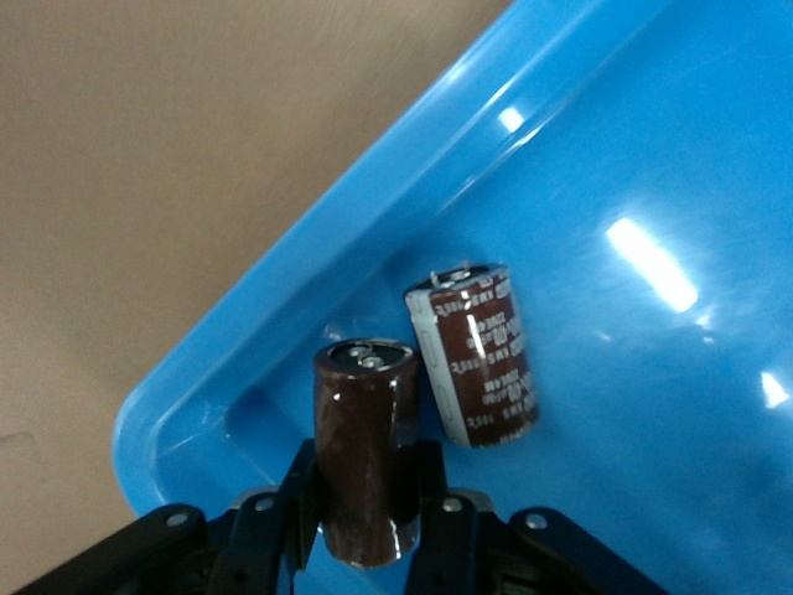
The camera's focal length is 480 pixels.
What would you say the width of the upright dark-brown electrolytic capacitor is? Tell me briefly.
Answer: Probably around 2.8 cm.
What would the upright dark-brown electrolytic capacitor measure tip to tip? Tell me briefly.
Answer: 6.5 cm end to end.
